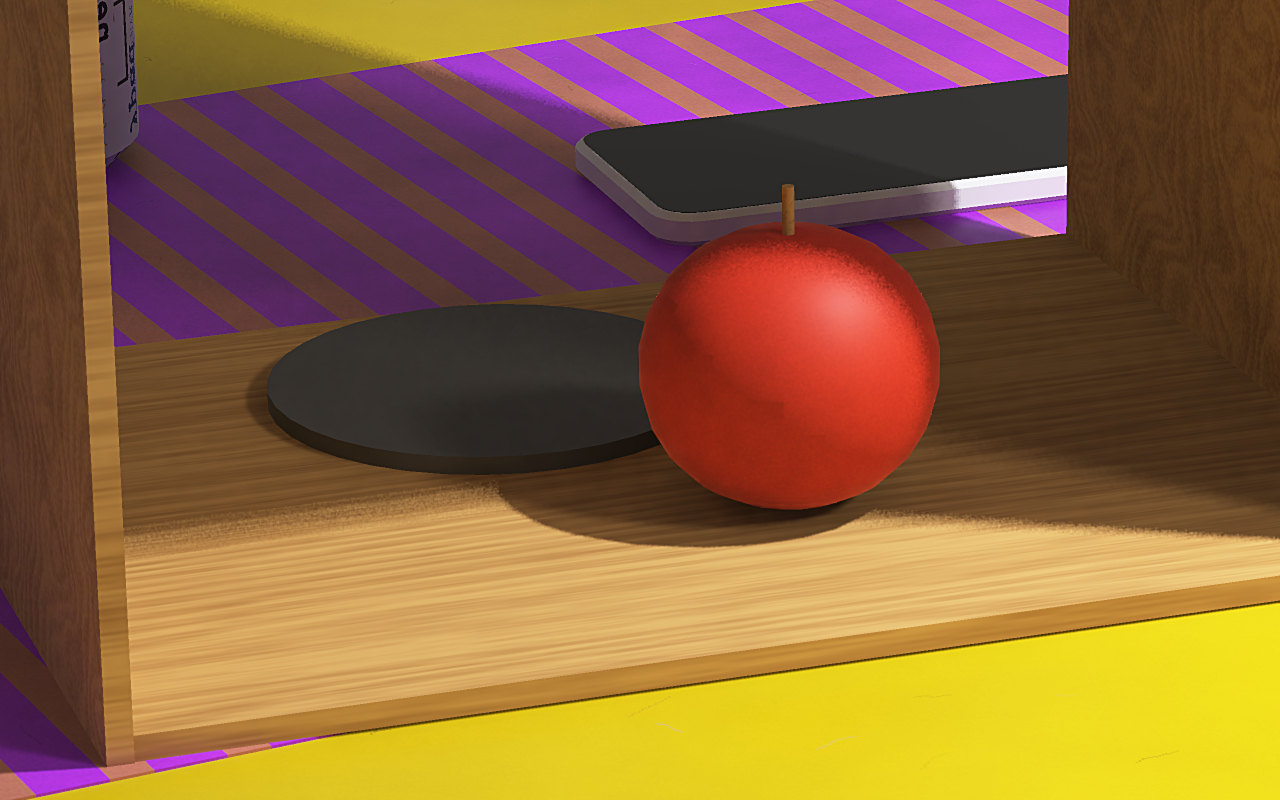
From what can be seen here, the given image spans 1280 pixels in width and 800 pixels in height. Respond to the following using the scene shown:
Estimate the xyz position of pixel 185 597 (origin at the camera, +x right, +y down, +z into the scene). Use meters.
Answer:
(-0.090, 0.039, 1.136)

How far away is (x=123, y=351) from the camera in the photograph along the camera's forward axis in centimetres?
127.4

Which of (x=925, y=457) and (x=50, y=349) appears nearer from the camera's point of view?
(x=50, y=349)

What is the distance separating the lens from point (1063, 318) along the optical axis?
50.59 inches

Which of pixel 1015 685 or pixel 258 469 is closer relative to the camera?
pixel 1015 685

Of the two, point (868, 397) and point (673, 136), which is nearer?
point (868, 397)

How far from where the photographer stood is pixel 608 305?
1298mm

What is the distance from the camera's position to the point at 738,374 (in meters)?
1.145

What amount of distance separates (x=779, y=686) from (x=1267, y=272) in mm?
185

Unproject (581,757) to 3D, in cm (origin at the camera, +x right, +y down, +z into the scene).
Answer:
(-1.1, 6.7, 107.4)

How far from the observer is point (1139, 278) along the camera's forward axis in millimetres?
1301

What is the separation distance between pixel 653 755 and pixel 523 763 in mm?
25

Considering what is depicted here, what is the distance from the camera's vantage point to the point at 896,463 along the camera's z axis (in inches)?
45.89

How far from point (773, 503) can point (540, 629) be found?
0.069 metres

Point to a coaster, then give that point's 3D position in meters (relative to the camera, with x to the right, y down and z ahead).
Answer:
(469, 390), at (-0.037, -0.002, 1.234)

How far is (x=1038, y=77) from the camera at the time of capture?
147.7 centimetres

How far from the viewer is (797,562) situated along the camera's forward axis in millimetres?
1149

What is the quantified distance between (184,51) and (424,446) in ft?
1.101
